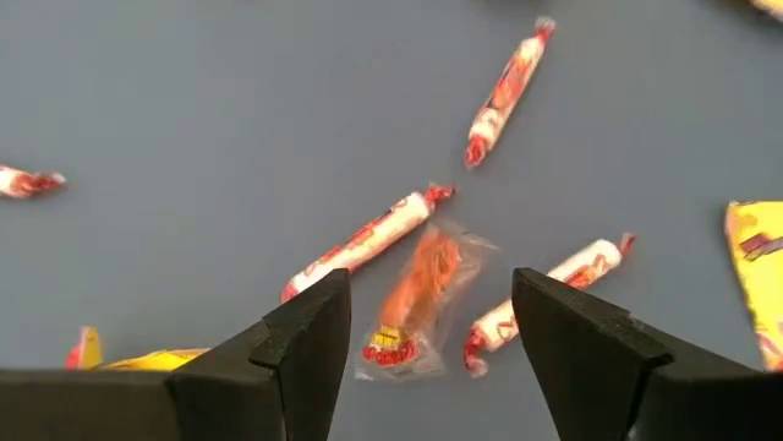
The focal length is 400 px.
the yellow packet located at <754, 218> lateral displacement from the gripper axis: 13.5 cm to the right
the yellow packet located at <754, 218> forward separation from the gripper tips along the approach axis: 5.4 cm
